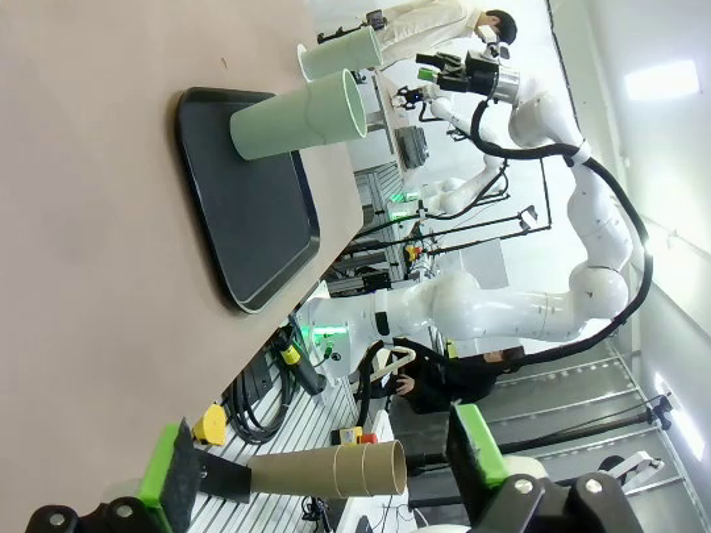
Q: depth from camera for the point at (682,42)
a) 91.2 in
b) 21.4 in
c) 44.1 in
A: a
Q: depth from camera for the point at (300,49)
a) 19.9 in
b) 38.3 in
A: b
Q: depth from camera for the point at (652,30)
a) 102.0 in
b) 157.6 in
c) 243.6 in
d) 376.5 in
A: a
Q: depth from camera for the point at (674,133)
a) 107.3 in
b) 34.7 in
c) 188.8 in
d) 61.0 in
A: a
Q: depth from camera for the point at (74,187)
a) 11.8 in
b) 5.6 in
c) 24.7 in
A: a
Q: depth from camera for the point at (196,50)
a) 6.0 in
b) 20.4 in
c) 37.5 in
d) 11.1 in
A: b
